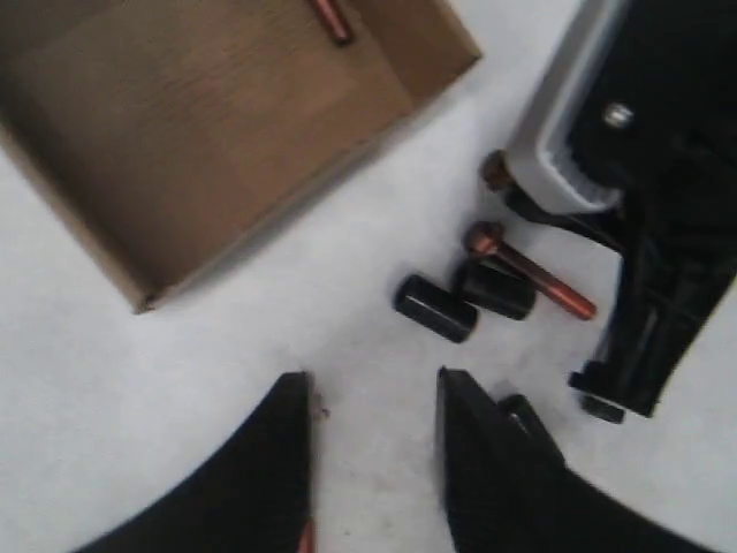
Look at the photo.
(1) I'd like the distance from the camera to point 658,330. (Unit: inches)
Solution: 6.8
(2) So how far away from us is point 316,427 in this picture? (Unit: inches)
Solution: 9.2
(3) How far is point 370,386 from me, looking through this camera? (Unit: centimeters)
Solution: 24.2
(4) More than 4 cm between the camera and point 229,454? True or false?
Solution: true
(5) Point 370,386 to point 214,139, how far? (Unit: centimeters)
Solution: 12.2
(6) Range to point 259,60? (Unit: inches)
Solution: 9.4
